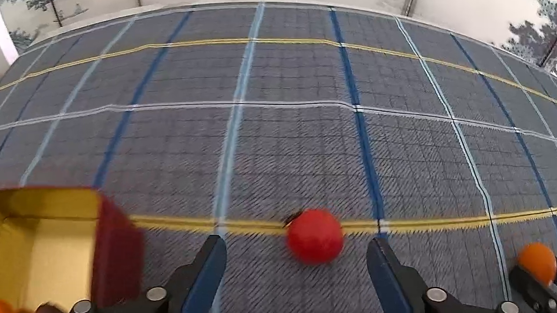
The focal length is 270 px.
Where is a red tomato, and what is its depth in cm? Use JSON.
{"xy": [315, 234], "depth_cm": 13.8}
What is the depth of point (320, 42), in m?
0.287
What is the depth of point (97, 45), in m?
0.285
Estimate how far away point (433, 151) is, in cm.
20.9
